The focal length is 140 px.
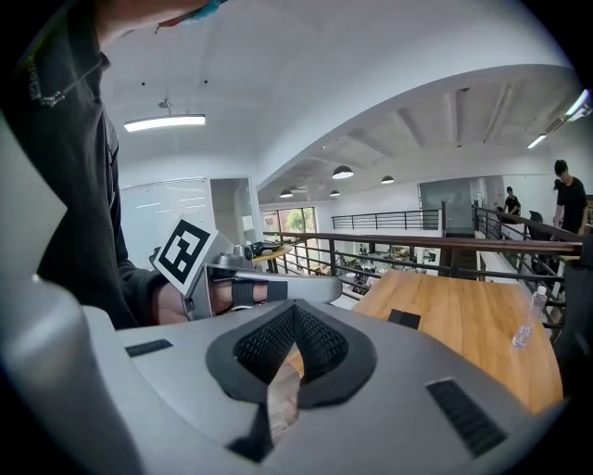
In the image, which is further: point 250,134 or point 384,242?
point 250,134

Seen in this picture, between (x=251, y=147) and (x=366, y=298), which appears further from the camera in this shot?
(x=251, y=147)

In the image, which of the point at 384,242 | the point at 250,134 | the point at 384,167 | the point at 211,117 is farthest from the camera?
the point at 384,167

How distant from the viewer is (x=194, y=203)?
2431 millimetres

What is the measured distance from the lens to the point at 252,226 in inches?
127.92

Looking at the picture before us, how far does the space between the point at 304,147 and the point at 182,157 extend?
251.9cm

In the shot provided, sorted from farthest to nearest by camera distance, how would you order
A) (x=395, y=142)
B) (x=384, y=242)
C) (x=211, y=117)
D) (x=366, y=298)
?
(x=395, y=142) > (x=211, y=117) > (x=384, y=242) > (x=366, y=298)

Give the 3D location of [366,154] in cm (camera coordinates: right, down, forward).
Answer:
(278.9, -322.8, 490.4)

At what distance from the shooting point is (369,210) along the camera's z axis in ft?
21.133

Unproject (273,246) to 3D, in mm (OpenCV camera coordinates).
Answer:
(-363, 184, 2136)

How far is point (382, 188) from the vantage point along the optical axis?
19.009 feet

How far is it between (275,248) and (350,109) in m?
1.982

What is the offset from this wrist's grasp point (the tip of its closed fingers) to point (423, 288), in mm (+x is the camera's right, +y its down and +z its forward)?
(760, 272, 532)

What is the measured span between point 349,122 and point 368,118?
0.616 ft

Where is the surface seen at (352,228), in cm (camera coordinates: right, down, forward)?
(296.5, -30.6, 726.0)

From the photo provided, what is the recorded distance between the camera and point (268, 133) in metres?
2.443

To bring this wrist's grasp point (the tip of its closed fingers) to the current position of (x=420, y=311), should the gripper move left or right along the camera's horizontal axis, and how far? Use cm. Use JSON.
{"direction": "right", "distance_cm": 59.6}

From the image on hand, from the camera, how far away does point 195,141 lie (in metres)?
2.244

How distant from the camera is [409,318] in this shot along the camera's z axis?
397mm

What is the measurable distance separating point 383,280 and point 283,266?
2.270 metres

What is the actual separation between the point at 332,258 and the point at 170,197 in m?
3.152

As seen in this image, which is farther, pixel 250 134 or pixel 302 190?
pixel 302 190

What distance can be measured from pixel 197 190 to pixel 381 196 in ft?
22.692

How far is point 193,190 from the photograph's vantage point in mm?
2408

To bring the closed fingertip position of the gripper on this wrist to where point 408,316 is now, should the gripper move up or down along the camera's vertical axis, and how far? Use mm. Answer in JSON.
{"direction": "down", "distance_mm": 258}

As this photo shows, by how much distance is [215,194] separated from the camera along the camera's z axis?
3.067 meters

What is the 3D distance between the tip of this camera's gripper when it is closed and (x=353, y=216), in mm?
7605
